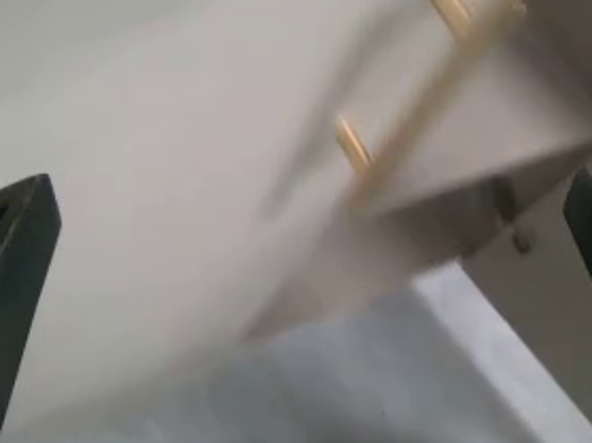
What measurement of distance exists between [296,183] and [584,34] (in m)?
0.422

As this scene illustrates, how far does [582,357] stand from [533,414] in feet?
0.683

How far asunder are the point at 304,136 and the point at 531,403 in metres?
0.770

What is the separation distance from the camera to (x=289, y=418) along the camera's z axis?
2.725 ft

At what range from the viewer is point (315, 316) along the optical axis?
0.774m

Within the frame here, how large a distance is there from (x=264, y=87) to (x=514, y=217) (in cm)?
58.6

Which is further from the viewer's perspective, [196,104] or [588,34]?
[588,34]

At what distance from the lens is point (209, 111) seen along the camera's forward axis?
0.866ft

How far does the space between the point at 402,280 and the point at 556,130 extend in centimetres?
27.4

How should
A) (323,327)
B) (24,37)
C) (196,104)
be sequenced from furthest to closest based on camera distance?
1. (323,327)
2. (196,104)
3. (24,37)

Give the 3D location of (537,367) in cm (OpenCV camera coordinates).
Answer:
(34.1, 20.7, 98.7)

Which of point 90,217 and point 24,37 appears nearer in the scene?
point 24,37

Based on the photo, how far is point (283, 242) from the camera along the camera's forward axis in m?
0.473

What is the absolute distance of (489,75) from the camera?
641 mm

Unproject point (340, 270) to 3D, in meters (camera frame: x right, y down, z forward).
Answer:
(0.050, 0.056, 0.803)

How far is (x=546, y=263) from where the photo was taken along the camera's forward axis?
77.2cm

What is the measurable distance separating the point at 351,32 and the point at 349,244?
56.8 centimetres

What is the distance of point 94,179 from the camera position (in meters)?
0.267

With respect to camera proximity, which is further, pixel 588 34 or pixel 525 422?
pixel 525 422

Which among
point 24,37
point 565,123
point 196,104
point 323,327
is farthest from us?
point 323,327

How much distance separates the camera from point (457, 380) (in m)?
0.935

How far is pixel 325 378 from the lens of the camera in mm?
867

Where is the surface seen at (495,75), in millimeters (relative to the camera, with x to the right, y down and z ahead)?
(183, -136, 643)
